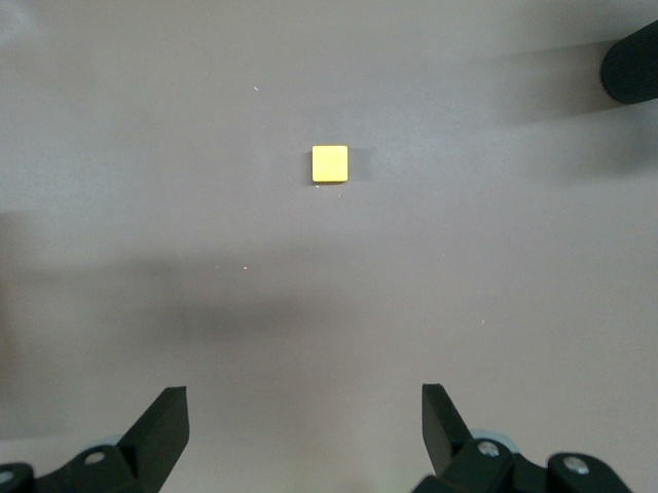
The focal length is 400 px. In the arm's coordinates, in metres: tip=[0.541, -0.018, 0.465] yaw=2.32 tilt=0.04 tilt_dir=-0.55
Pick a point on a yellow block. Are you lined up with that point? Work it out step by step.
Yellow block: pixel (330, 158)
Going straight down, the gripper lands at: (334, 248)
Offset right in the picture ≈ -0.003 m
Offset up in the picture ≈ 0.134 m
Picture right, in the arm's axes = (cos(yaw), sin(yaw)) = (cos(2.32), sin(2.32)) = (-0.681, 0.732)
Picture up, in the arm's axes = (-sin(yaw), cos(yaw)) = (-0.732, -0.681)
Move = offset right × picture right + offset up × picture up = -0.003 × (-0.681, 0.732) + 0.134 × (-0.732, -0.681) = (-0.096, -0.093) m
Target = tip + move = (0.541, -0.018) + (-0.096, -0.093) = (0.445, -0.111) m
Length of the move = √((-0.096)² + (-0.093)²) = 0.134 m
Lined up (within 0.02 m)? 0.134 ≥ 0.02, so no
